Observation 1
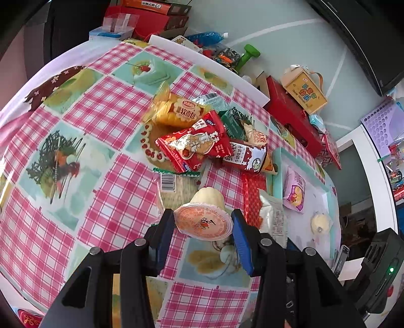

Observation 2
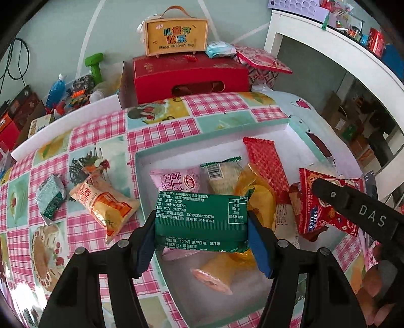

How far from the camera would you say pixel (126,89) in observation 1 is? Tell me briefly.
I'd say 22.4 cm.
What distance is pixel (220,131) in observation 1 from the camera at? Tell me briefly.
Somewhere near 20.9 cm.
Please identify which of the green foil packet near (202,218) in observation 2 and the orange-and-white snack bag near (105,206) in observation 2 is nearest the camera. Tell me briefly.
The green foil packet, it seems.
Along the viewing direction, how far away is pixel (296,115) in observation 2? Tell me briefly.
Roughly 31.2 cm.
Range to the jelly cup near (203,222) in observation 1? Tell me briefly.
Its depth is about 11.5 cm.
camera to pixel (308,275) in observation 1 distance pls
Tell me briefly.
4.7 cm or so.
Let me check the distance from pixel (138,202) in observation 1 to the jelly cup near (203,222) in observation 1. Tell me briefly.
They're about 9.5 cm apart.
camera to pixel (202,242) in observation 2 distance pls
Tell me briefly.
Somewhere near 9.7 cm.
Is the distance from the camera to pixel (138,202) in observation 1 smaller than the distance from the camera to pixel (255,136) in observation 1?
Yes
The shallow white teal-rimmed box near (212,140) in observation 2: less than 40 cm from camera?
Yes
